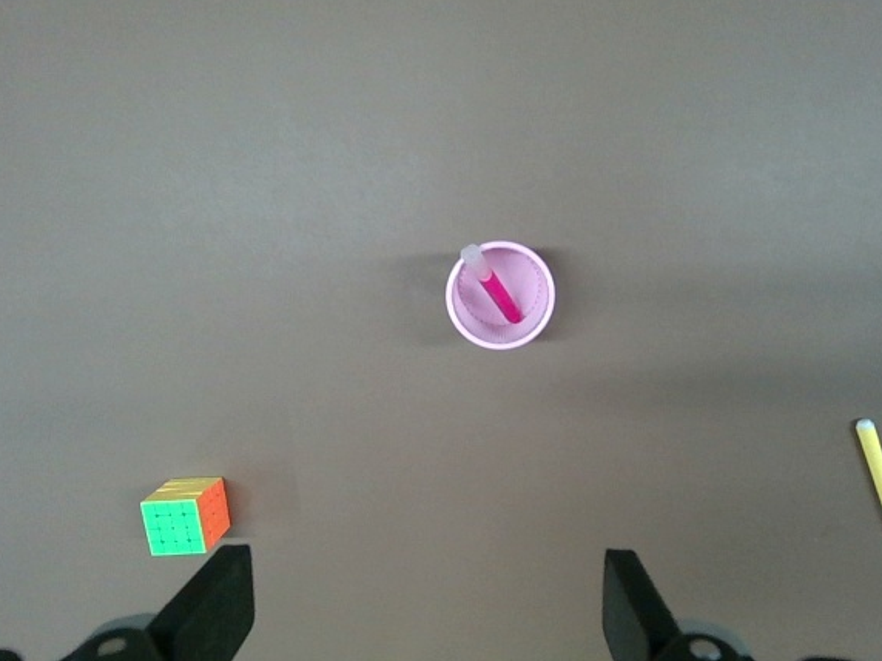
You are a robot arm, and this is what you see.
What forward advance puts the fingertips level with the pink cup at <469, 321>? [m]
0.396 meters
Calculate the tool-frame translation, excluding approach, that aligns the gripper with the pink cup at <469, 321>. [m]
0.014 meters right; 0.063 meters up
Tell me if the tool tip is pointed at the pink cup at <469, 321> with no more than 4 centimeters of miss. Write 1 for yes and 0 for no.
0
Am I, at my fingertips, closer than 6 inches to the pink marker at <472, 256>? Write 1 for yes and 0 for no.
0
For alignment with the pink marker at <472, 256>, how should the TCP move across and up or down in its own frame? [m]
0.016 meters right; 0.116 meters up
